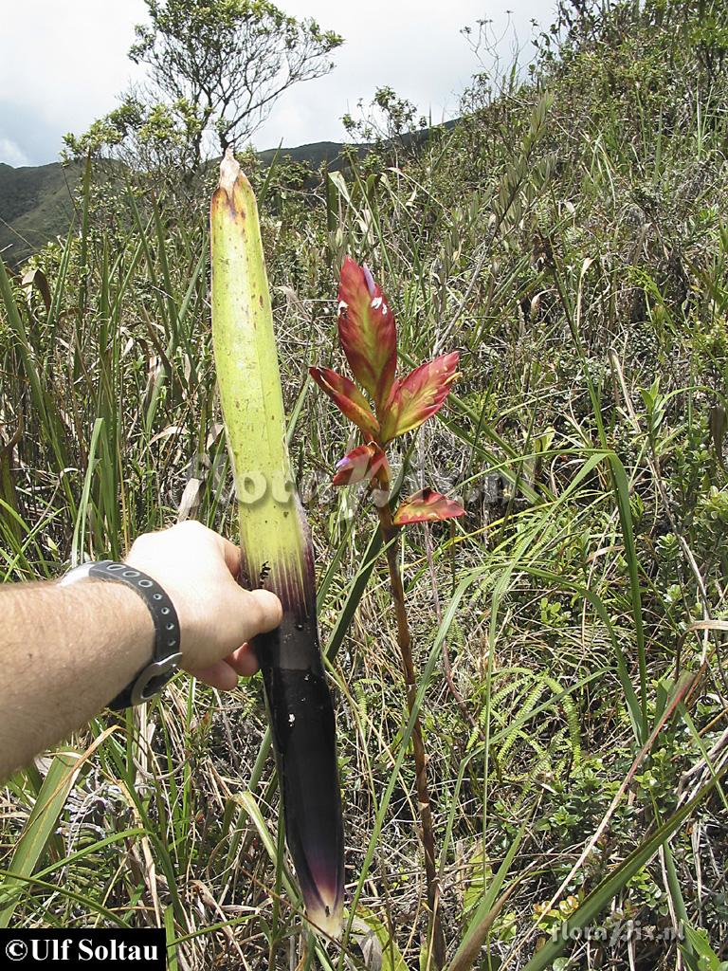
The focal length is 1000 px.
For the point at (x=354, y=833) versus the point at (x=290, y=545), closer to the camera is the point at (x=290, y=545).
Going straight from the point at (x=718, y=532) to the black wristwatch near (x=161, y=628) covers 16.8 inches.
The Euclidean distance from the point at (x=354, y=833) to the point at (x=246, y=424) measures 14.4 inches.
